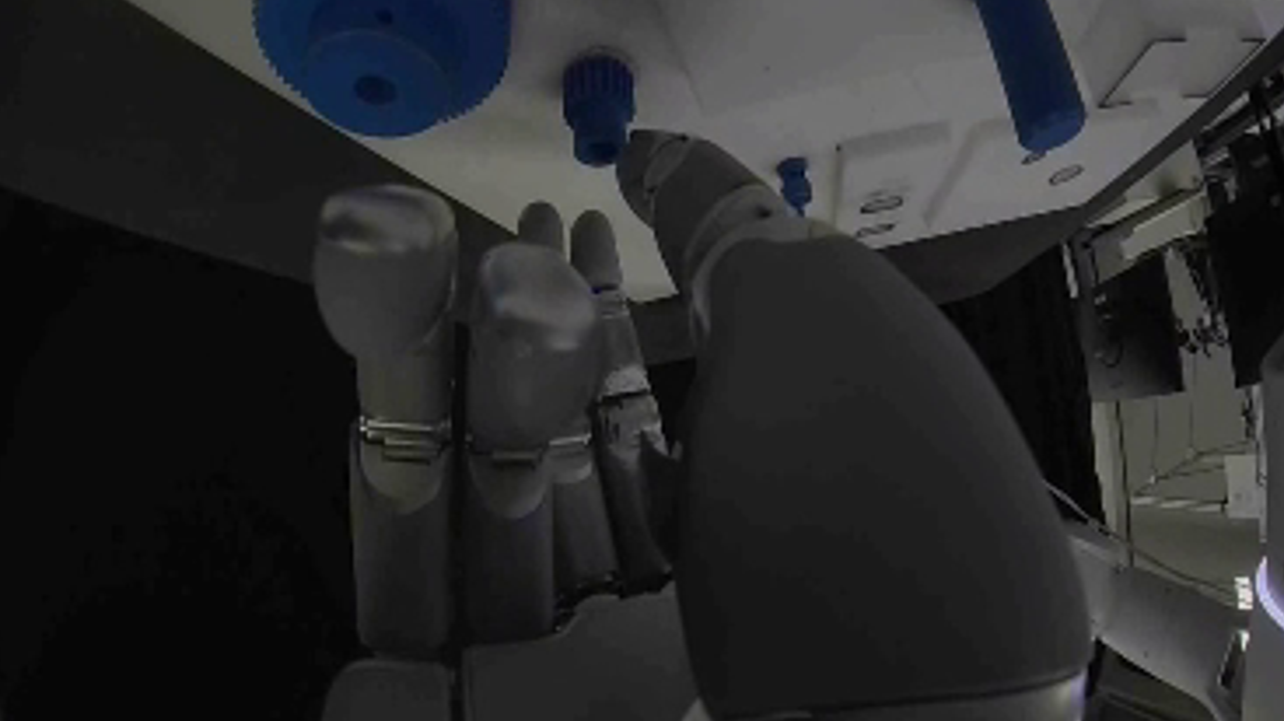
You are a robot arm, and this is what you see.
The camera depth at the blue gear located at (379, 8) is 7.2 cm.
The real width of the small blue peg located at (600, 106) is roughly 2.0 cm.
The small blue peg located at (600, 106) sits 12.3 cm from the camera.
distance from the small blue peg located at (600, 106) to the blue gear located at (379, 8) is roughly 6.2 cm
